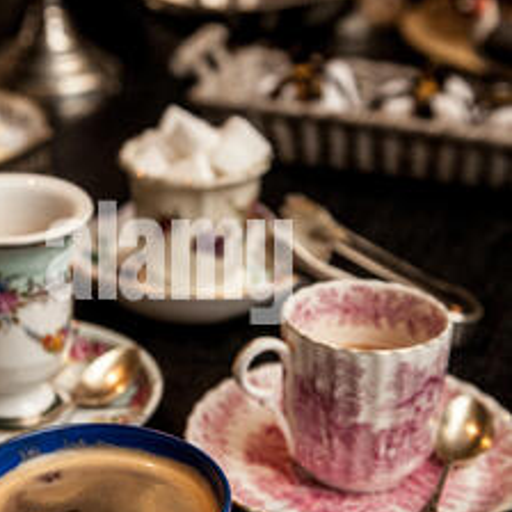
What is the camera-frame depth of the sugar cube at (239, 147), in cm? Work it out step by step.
Opposite edges: (238, 116), (238, 178)
Real size across the view ~ 4.1 cm
Apparent size = 178 - 116 = 62 px
Focal length ~ 1210 px
Depth = focal length * real size / apparent size = 1210 * 4.1 / 62 = 80.0 cm
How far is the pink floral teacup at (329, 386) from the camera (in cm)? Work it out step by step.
Opposite edges: (234, 375), (447, 375)
Real size across the view ~ 10.9 cm
Apparent size = 447 - 234 = 213 px
Depth = focal length * real size / apparent size = 1210 * 10.9 / 213 = 61.9 cm
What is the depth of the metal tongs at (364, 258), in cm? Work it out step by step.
Opposite edges: (279, 214), (474, 327)
Real size across the view ~ 16.2 cm
Apparent size = sqrt((474 - 279)**2 + (327 - 214)**2) = 225 px
Depth = focal length * real size / apparent size = 1210 * 16.2 / 225 = 87.1 cm
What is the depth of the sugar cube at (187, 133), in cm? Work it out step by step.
Opposite edges: (159, 119), (213, 150)
Real size across the view ~ 4.1 cm
Apparent size = sqrt((213 - 159)**2 + (150 - 119)**2) = 62 px
Depth = focal length * real size / apparent size = 1210 * 4.1 / 62 = 80.0 cm
